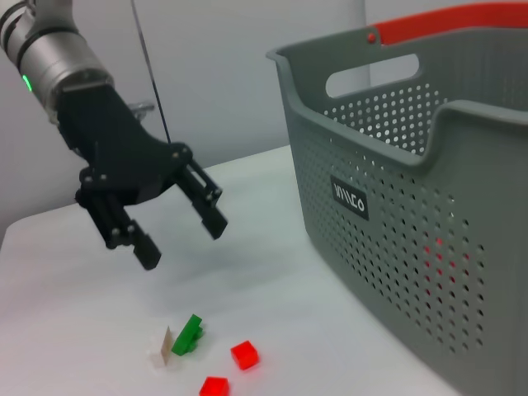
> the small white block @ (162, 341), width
Close to 0.016 m.
